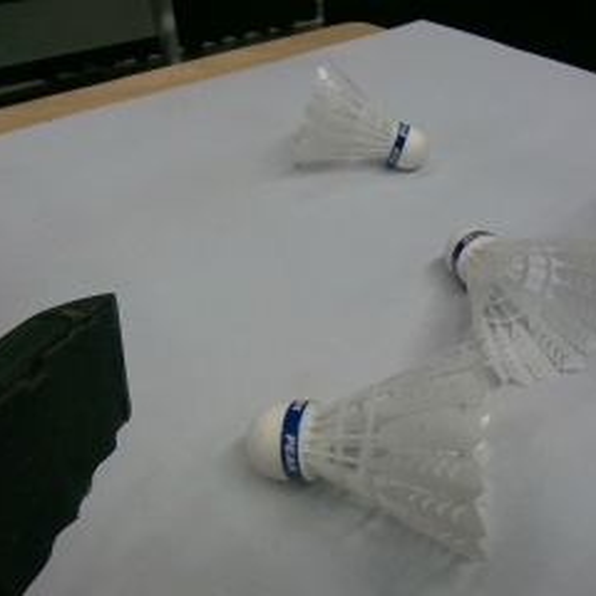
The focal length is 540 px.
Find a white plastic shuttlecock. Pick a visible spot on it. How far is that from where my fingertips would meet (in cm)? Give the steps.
Where the fingertips would meet: pixel (389, 330), depth ≈ 11.2 cm
White plastic shuttlecock: pixel (527, 338), depth ≈ 23.4 cm
Ahead = object depth - fingertip depth = 23.4 - 11.2 = 12.2 cm
Right of the fingertips ≈ 7.2 cm
Down from the fingertips ≈ 1.1 cm
Total distance = √(ahead² + right² + down²) = √(12.2² + 7.2² + 1.1²) = 14.2 cm
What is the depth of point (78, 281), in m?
0.252
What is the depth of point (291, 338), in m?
0.231
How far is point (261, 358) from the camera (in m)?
0.222
